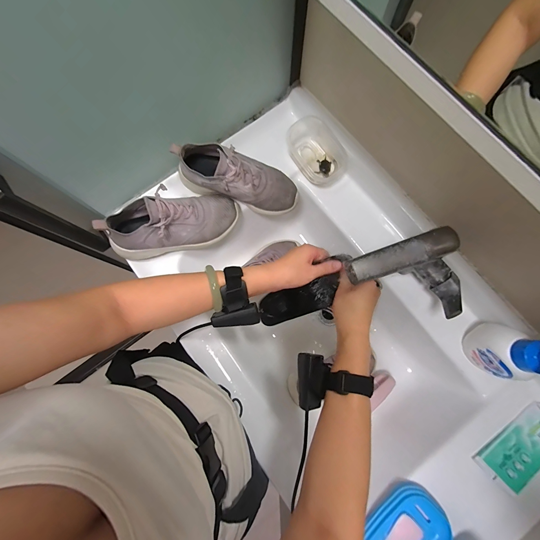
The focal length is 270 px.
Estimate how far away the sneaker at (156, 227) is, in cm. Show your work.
Edge pixels: (96, 230), (234, 202)
Actual size across the line of sight ≈ 24.9 cm
Size in the image = √((234 − 96)² + (230 − 202)²) = 141 px
Distance = focal length × actual size ÷ size in the image = 270 × 24.9 ÷ 141 = 47.7 cm
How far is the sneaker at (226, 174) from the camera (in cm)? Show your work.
Edge pixels: (171, 152), (297, 192)
Actual size across the line of sight ≈ 24.3 cm
Size in the image = √((297 − 171)² + (192 − 152)²) = 132 px
Distance = focal length × actual size ÷ size in the image = 270 × 24.3 ÷ 132 = 49.7 cm
